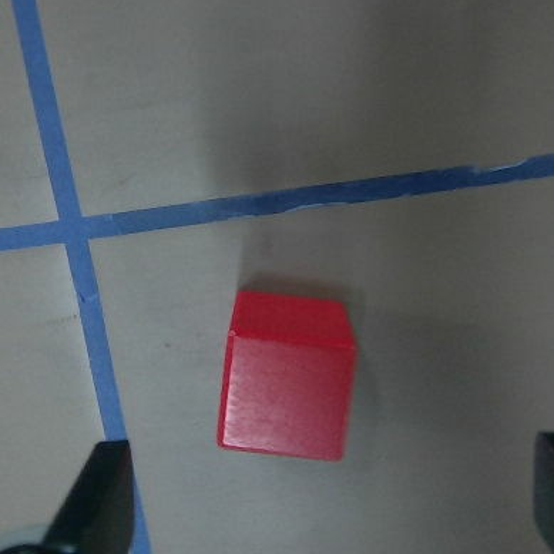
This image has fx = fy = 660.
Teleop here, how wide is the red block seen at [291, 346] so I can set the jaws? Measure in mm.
Somewhere near 48 millimeters.
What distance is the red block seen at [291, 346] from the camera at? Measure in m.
I'd estimate 0.244 meters.
